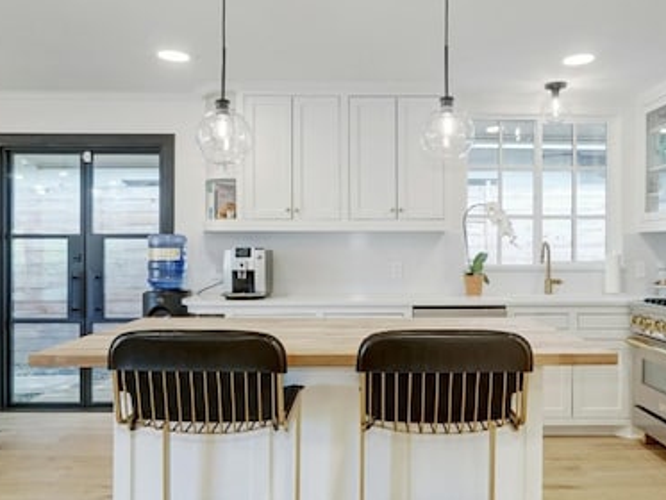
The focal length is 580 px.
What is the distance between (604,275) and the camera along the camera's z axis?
429 cm

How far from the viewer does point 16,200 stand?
4.60m

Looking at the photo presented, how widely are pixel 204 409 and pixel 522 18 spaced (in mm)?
2351

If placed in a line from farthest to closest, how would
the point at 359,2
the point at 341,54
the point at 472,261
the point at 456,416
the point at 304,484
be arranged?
the point at 472,261
the point at 341,54
the point at 359,2
the point at 304,484
the point at 456,416

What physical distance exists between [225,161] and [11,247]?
2.85 metres

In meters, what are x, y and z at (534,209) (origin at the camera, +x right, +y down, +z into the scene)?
(1.57, -0.31, 4.37)

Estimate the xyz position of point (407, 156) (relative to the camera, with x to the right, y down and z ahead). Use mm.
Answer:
(537, -662, 4042)

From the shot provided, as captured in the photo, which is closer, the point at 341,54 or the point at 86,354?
the point at 86,354

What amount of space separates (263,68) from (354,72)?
23.1 inches

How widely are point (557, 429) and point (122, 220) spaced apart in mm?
3505

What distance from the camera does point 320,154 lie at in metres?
4.07

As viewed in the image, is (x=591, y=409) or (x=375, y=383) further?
(x=591, y=409)

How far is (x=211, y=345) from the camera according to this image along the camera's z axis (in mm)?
1623

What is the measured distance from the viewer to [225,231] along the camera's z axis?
165 inches

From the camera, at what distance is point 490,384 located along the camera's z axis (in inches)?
63.9

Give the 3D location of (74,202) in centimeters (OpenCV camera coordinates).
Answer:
(-196, -36, 455)

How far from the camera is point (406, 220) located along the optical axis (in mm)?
4059

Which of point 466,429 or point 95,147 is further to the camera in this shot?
point 95,147

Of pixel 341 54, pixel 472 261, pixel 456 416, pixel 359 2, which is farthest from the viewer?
pixel 472 261

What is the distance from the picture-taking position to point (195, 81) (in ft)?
13.3

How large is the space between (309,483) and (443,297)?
228 cm

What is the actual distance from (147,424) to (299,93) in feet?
9.33

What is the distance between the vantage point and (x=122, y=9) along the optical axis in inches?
113
